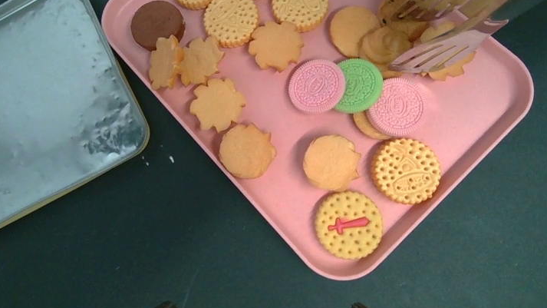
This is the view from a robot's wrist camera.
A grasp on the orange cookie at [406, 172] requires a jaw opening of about 2 inches.
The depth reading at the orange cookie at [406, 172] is 9 inches.
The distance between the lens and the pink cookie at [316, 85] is 10 inches.
